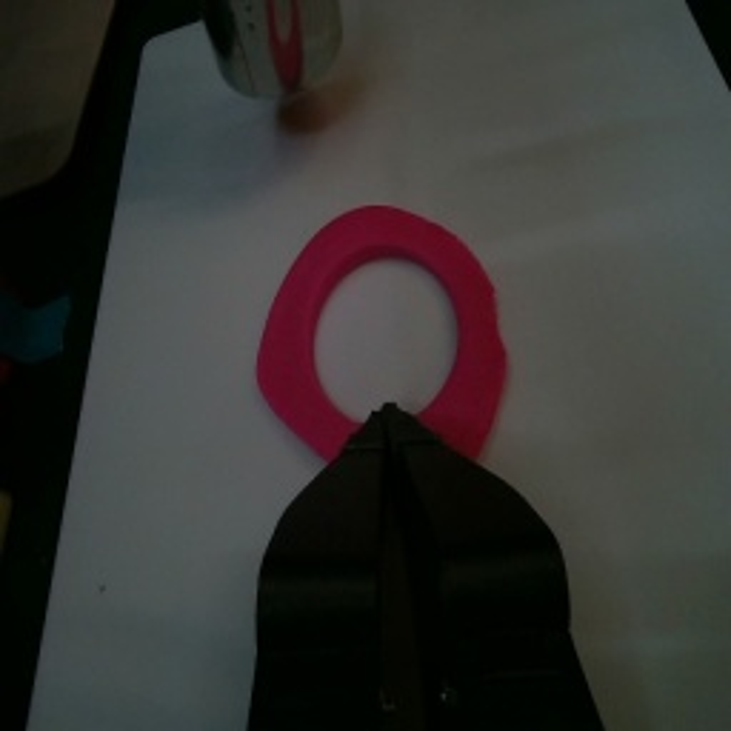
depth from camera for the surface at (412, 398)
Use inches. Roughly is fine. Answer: Maybe 6 in.
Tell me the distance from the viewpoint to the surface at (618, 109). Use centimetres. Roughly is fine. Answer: Depth: 17 cm.
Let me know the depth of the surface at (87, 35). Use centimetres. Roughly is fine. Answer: It's 25 cm away.
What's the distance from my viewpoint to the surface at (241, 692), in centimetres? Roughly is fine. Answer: 13 cm from the camera.
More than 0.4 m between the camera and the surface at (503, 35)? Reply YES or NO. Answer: NO
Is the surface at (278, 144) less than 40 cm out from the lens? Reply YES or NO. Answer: YES
